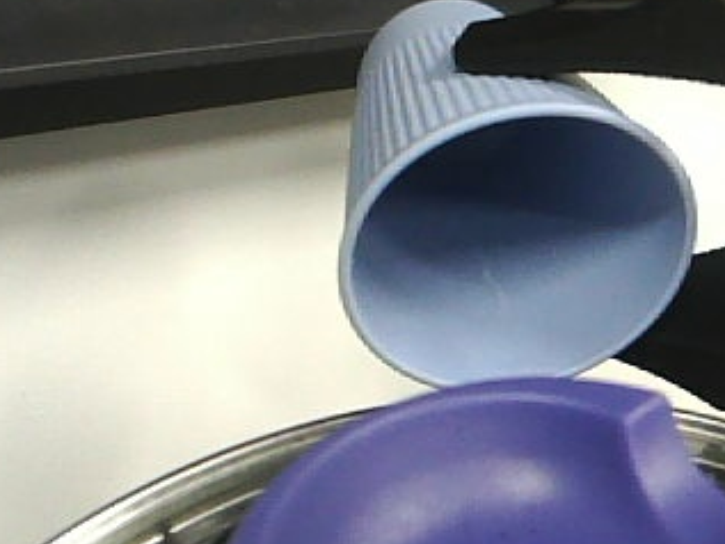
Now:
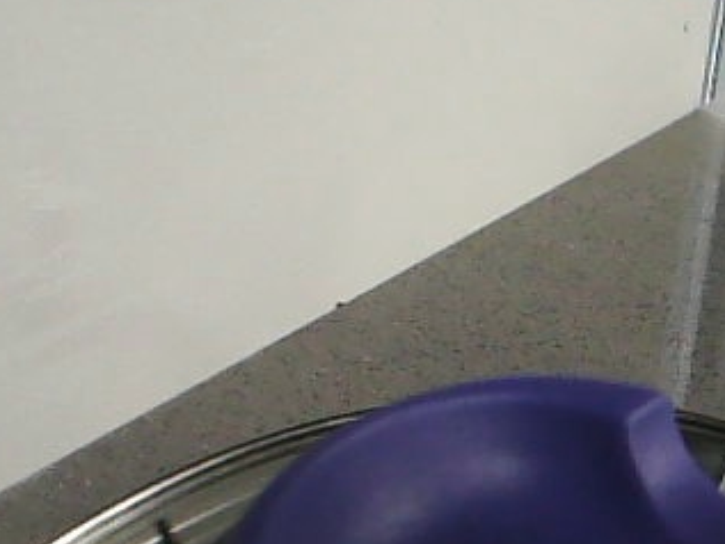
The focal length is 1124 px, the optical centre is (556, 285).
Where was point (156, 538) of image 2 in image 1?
on the gripper
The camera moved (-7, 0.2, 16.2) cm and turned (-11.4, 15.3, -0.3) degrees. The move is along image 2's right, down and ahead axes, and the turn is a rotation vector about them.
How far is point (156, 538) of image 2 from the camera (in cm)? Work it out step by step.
In image 1: it moves with the camera, so can't triangulate
Estimated depth ≈ 10.5 cm
